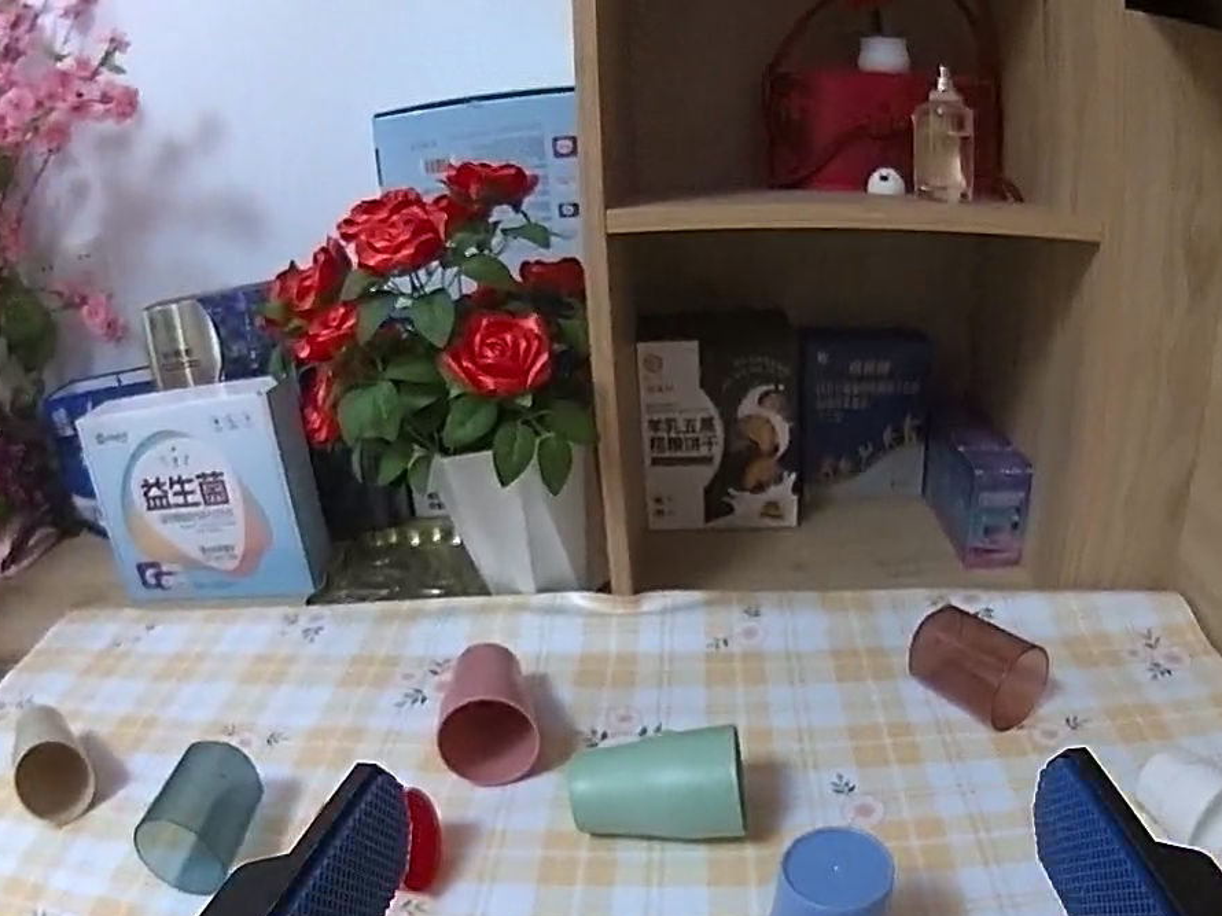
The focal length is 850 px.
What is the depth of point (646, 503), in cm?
94.4
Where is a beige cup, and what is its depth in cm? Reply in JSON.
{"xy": [52, 765], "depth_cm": 50.7}
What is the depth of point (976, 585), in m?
0.839
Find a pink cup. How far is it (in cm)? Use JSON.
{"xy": [489, 717], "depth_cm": 58.6}
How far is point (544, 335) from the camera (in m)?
0.608
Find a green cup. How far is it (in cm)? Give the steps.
Position in the image: (661, 786)
Edge pixels: (650, 734), (658, 840)
Span in the image = √((658 - 650)² + (840 - 734)²) = 106 px
Real span ≈ 6.5 cm
Depth = focal length × real span / span in the image = 850 × 6.5 / 106 = 52.1 cm
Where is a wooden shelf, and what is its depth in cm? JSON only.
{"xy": [853, 216], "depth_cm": 60.7}
